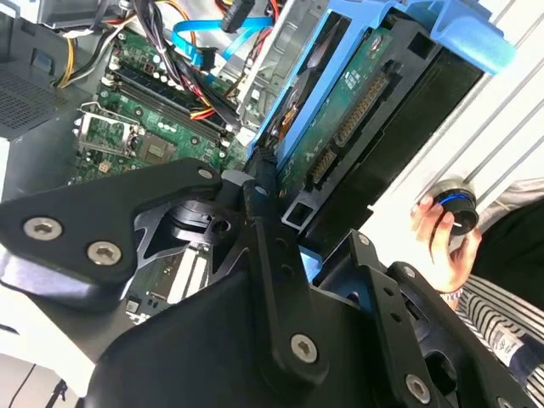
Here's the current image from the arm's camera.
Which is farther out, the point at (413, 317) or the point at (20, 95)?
point at (20, 95)
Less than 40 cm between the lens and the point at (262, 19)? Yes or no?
yes
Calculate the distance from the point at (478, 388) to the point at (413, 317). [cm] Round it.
3
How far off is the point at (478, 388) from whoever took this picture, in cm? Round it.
8
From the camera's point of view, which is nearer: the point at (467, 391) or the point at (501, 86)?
point at (467, 391)
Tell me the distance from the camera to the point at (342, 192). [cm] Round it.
12
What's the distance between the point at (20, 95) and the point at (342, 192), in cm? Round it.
37
